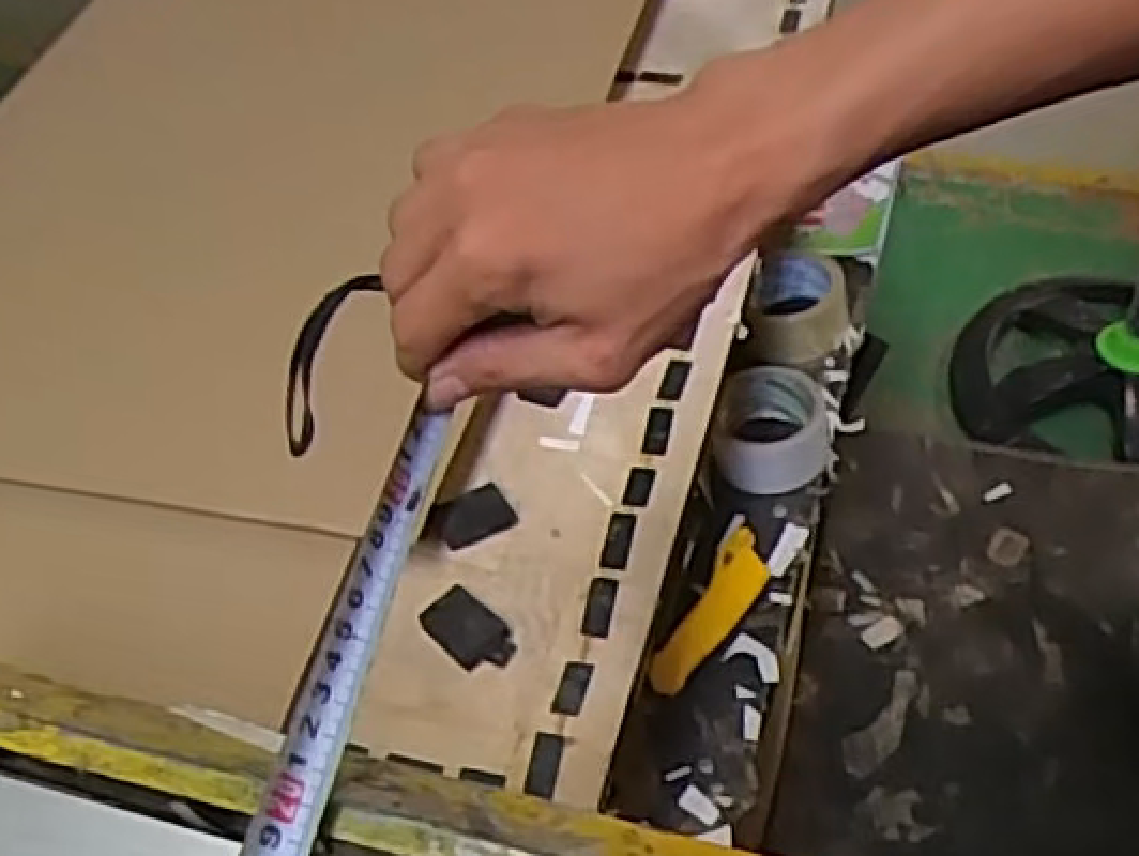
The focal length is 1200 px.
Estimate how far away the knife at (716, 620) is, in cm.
88.0
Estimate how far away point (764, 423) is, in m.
0.965
